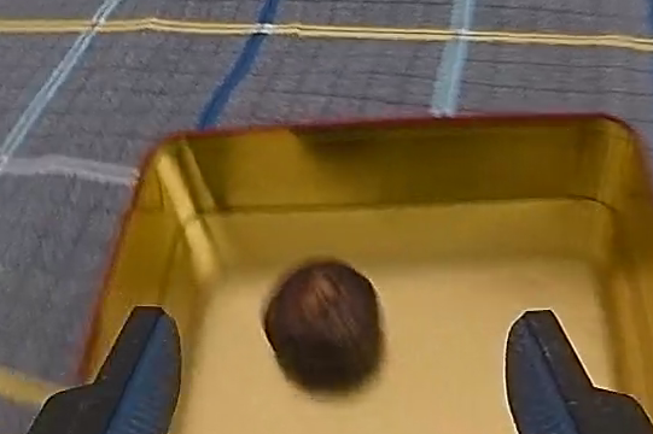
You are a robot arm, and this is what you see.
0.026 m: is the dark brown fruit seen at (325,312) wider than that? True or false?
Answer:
True.
